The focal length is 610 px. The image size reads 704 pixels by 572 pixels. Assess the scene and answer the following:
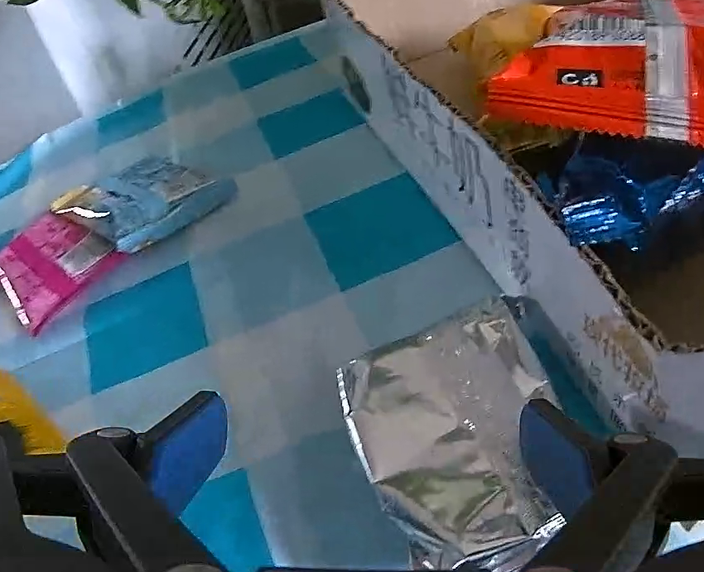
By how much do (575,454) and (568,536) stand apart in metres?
0.03

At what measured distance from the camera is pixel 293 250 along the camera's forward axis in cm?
26.6

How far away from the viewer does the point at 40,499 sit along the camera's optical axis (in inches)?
3.20

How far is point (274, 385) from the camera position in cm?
22.2

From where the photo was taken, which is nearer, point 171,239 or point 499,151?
point 499,151

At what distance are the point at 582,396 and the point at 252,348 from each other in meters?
0.12

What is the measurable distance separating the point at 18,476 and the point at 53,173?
36.1 cm

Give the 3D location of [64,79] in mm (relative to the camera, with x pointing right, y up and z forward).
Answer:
(-216, 149, 405)

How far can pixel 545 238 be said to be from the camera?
0.524 ft

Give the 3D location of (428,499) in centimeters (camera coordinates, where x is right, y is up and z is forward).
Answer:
(1.9, -5.6, 15.3)

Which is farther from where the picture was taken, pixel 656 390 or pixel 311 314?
pixel 311 314

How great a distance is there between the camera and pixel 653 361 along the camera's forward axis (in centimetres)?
12.9

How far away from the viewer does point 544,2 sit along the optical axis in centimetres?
33.0

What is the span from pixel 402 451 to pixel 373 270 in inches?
3.85

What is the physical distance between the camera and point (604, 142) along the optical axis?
0.15m

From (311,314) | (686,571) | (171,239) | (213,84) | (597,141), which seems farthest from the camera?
(213,84)

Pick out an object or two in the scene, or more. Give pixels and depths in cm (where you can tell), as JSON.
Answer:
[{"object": "cardboard box", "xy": [460, 165], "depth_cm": 20.3}, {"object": "silver foil bag", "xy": [446, 421]}, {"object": "blue foil bag", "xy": [666, 197], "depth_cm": 13.9}, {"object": "orange packet", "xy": [666, 74], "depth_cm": 13.1}, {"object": "pink packet", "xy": [49, 260], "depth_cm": 28.3}]

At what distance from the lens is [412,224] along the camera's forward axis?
26.0 centimetres
